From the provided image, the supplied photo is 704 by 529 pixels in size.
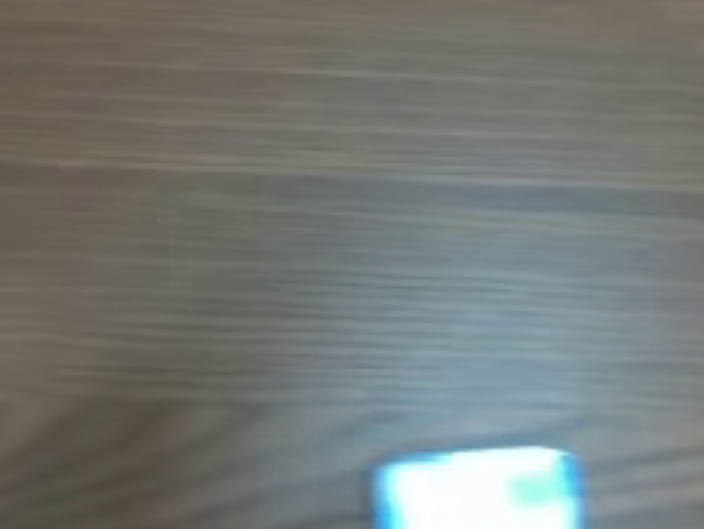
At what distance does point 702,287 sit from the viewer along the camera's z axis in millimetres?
399

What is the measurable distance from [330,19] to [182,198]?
0.09 m

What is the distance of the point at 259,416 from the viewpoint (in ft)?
1.25

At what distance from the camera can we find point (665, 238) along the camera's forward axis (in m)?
0.40

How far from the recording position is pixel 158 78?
1.333 feet

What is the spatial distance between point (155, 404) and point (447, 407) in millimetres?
110

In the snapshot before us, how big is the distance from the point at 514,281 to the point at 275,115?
11.5cm

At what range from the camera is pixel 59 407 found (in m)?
0.38

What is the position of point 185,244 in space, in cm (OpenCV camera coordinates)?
(-6.2, -0.7, 39.3)

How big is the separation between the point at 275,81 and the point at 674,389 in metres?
0.20

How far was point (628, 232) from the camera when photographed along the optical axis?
403 millimetres

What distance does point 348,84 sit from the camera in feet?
1.34

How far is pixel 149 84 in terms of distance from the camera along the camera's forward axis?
0.41m

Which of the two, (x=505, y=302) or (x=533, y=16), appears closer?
(x=505, y=302)

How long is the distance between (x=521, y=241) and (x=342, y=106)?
0.09 m

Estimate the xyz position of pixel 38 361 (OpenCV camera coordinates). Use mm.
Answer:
(-115, 36, 381)

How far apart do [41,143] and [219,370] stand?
0.363 ft

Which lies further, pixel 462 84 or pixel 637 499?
pixel 462 84

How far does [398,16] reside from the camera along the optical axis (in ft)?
1.37

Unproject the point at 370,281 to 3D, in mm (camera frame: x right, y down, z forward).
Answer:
(8, 7, 393)
